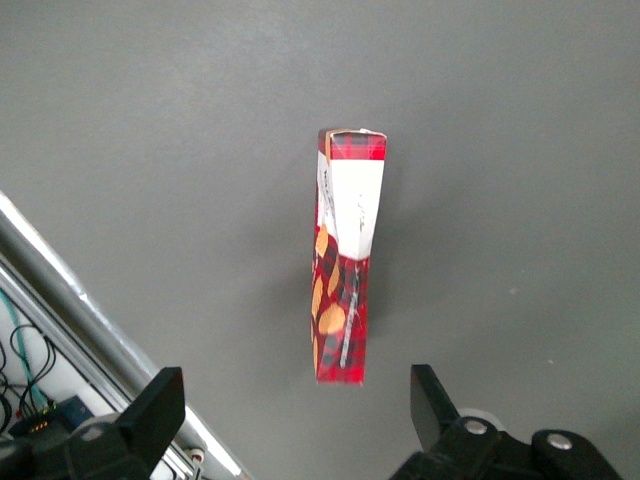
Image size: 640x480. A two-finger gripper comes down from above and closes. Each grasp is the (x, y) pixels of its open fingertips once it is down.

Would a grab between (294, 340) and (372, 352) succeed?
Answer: No

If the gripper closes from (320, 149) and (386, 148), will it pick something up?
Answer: No

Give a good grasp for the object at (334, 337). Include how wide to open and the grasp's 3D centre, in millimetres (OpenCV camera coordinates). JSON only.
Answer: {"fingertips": [[315, 258], [376, 259]], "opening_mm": 53, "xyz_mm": [20, 12, 338]}

